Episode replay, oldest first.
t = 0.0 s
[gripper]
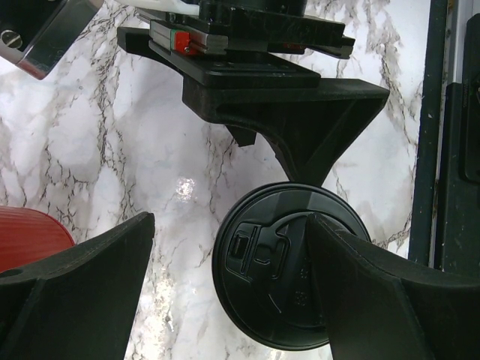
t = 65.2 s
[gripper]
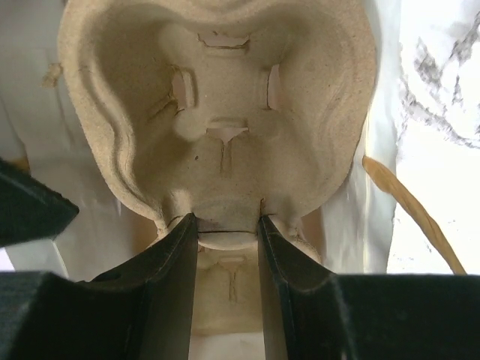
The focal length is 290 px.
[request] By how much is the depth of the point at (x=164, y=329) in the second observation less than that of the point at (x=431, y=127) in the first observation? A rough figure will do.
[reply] 0.23 m
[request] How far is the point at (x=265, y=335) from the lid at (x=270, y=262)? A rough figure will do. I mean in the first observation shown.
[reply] 0.04 m
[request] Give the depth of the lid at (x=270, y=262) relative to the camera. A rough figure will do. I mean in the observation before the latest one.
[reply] 0.15 m
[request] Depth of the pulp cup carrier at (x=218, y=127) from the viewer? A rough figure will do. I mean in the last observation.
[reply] 0.15 m
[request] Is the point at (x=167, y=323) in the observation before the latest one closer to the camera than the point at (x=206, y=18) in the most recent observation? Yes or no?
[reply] No
